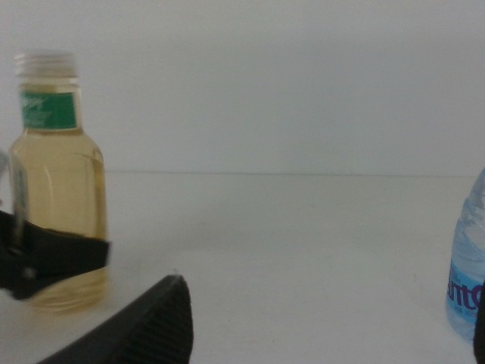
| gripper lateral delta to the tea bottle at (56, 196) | 193 millimetres left |
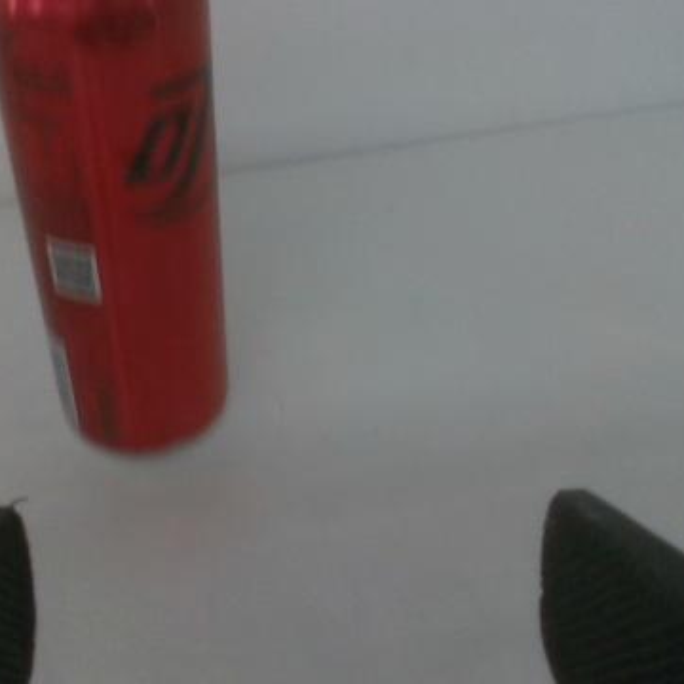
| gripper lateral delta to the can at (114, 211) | 40 millimetres left |
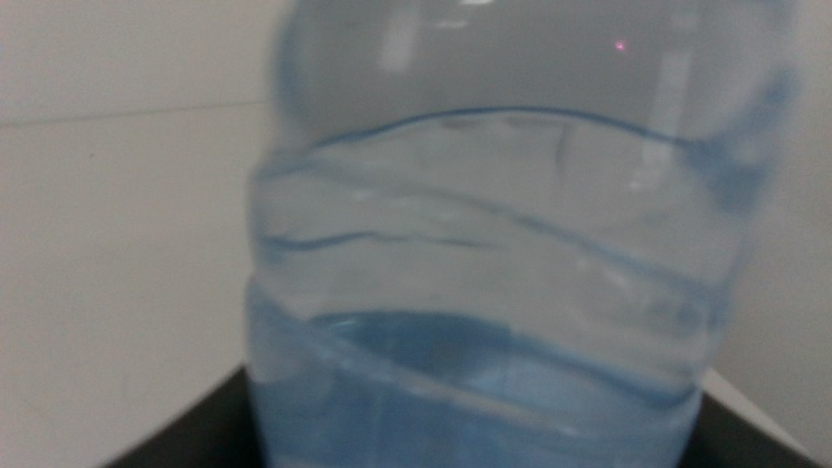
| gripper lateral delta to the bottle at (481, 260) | 19 millimetres right |
